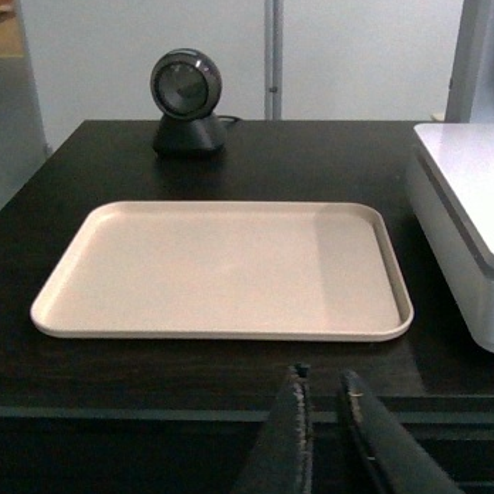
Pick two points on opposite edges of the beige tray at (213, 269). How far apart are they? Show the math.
Actual span ~ 30.3 cm
Edges: (56, 268), (400, 272)
Span in the image = sqrt((400 - 56)**2 + (272 - 268)**2) = 344 px
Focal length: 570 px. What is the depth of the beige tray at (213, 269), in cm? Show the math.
Depth = focal length * actual span / span in the image = 570 * 30.3 / 344 = 50.2 cm
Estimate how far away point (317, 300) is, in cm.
47.7
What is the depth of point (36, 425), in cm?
40.3
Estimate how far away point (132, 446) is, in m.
0.404
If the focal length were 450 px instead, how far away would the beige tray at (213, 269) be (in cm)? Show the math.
Depth = focal length * actual span / span in the image = 450 * 30.3 / 344 = 39.6 cm
